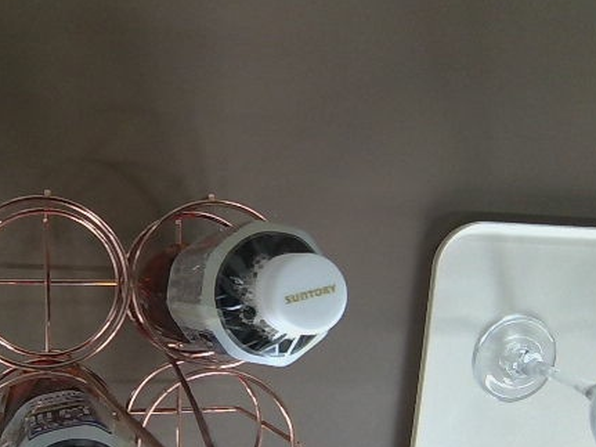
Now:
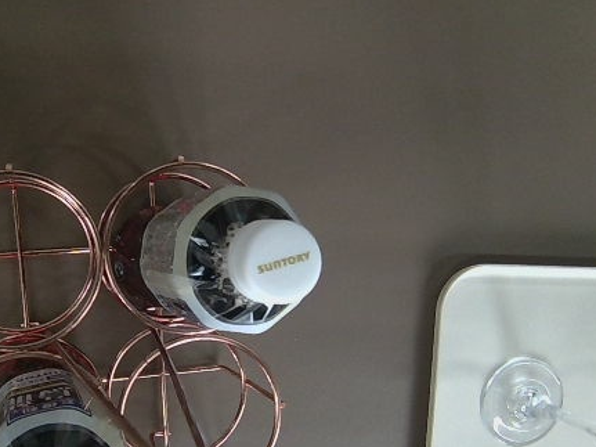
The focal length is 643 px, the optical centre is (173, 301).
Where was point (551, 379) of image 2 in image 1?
[544, 337]
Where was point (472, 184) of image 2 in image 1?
[473, 141]
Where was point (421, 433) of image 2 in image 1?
[412, 387]
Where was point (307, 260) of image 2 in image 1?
moved
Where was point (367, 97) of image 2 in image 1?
[370, 51]
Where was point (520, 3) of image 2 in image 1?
out of view
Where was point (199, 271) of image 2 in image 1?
moved
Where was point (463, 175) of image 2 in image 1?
[465, 131]
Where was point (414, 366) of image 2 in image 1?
[408, 320]
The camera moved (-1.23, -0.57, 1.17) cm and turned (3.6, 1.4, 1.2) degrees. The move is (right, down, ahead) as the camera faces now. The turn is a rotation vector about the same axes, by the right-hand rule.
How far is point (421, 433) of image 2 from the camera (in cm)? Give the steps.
In image 1: (412, 387)
Lens distortion: small
With the camera's turn undone = (412, 387) rotated by (-3.6, -1.4, -1.2) degrees = (399, 423)
Shift in x = 399 - 421 = -22 px
Pixels from centre = 399 - 173 = 226 px
Depth = (focal length * move right - pixels from centre * move ahead) / shift = (643 * (-1.23) - 226 * 1.17) / (-22) = (-790.89 - 264.42) / (-22) = -1055.31 / (-22) = 48.0 cm
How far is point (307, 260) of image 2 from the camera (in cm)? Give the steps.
In image 1: it moved, so can't triangulate
Depth ~ 26.4 cm
